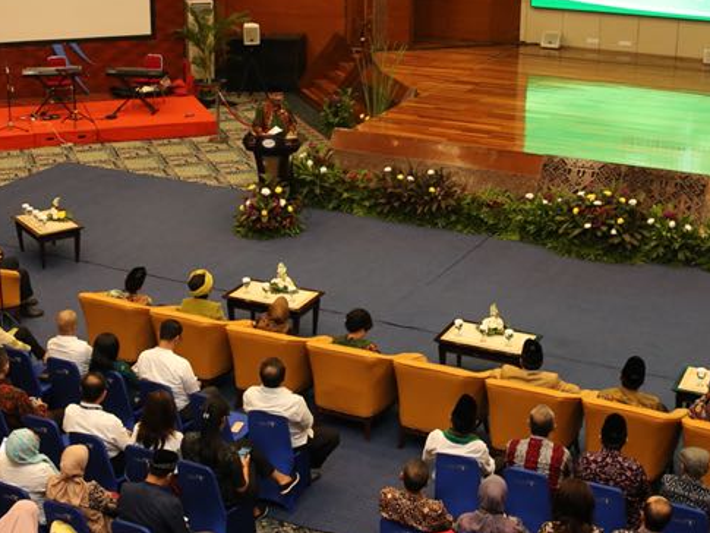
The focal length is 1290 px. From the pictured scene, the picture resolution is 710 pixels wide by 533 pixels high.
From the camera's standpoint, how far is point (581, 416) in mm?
8214

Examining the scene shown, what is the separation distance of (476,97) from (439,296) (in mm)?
5233

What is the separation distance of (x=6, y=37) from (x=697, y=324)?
10582 millimetres

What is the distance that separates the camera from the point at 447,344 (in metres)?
9.47

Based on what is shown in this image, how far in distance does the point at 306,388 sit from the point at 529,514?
2396mm

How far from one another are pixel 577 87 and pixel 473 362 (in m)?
7.46

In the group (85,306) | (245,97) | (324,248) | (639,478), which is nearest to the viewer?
(639,478)

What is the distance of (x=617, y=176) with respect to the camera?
42.9 ft

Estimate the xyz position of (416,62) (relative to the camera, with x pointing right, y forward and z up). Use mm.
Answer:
(866, 18172, 2900)

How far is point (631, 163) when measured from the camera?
13328 mm

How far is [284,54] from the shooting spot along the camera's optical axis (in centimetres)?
1892

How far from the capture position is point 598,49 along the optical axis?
18631 mm

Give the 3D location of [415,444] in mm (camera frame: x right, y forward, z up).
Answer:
(400, 8846, -1197)

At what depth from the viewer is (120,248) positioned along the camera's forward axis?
12.6m

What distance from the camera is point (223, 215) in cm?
1361

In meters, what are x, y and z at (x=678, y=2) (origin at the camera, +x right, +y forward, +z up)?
(4.44, 17.73, 3.64)

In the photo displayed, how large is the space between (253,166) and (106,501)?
29.9 ft

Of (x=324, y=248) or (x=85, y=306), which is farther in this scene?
(x=324, y=248)

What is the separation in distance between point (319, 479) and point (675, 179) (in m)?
6.03

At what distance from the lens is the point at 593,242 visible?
12510mm

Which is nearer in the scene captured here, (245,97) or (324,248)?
(324,248)

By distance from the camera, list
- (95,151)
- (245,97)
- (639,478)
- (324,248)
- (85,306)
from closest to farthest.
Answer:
(639,478) < (85,306) < (324,248) < (95,151) < (245,97)

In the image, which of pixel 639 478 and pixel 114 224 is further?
pixel 114 224
